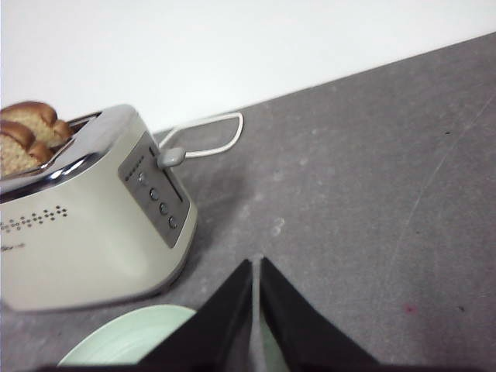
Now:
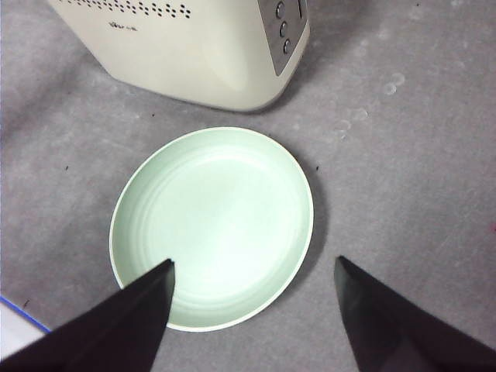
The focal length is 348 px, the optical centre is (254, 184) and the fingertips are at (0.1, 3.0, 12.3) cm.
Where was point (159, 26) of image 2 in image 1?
[43, 235]
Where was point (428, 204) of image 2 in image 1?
[341, 311]
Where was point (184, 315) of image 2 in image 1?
out of view
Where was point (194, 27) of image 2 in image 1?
[76, 224]
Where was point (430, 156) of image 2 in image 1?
[327, 269]
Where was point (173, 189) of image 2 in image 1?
out of view
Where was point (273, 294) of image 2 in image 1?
out of view
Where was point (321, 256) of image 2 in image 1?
out of view
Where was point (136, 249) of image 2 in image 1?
out of view
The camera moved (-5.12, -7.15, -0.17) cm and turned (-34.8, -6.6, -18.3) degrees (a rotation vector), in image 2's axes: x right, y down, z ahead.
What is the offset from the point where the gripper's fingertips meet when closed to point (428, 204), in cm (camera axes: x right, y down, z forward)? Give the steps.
In image 1: (341, 311)
Lens distortion: small
Corrected for the turn = (341, 311) rotated by (34.8, 6.6, 18.3) degrees = (370, 124)
Parallax in y = 124 - 204 = -80 px
Pixels from centre = 124 - 184 = -60 px
Depth = (focal length · move down - pixels from centre · move ahead) / parallax = (348 · (-7.15) - (-60) · (-0.17)) / (-80) = (-2488.2 - 10.2) / (-80) = -2498.4 / (-80) = 31.2 cm
Right of the camera = (x - centre x) · depth / focal length = (428 - 254) · 31.2 / 348 = 15.6 cm
Down from the camera = (y - centre y) · depth / focal length = (204 - 184) · 31.2 / 348 = 1.8 cm
Offset = (right, down, depth) - fingertips = (15.6, 1.8, 31.2) - (0.1, 3.0, 12.3) = (15.5, -1.2, 18.9) cm
Between the fingers? no
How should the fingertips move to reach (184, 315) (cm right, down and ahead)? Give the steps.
In image 1: out of view, so can't triangulate
Estimated depth ≈ 30.3 cm
Right of the camera = (x - centre x) · depth / focal length = (184 - 254) · 30.3 / 348 = -6.1 cm
Down from the camera = (y - centre y) · depth / focal length = (315 - 184) · 30.3 / 348 = 11.4 cm
Offset = (right, down, depth) - fingertips = (-6.1, 11.4, 30.3) - (0.1, 3.0, 12.3) = (-6.2, 8.4, 18.0) cm
Between the fingers? no
